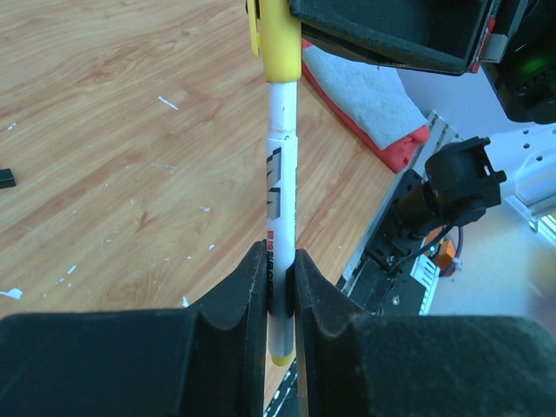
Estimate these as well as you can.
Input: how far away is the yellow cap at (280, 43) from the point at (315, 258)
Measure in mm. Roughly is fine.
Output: 332 mm.
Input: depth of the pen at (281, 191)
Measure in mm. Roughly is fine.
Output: 109 mm.
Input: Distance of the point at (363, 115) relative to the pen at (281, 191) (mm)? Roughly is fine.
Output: 453 mm.
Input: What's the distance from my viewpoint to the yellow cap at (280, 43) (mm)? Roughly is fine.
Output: 91 mm.
